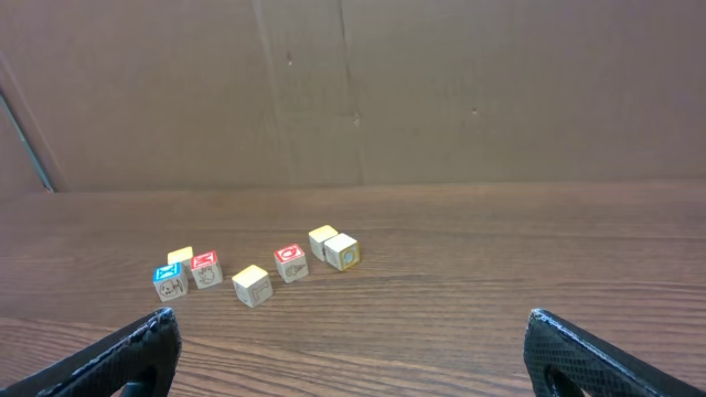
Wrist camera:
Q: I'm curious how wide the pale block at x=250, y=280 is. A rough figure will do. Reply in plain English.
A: In reality, the pale block at x=250, y=280 is 4 cm wide.
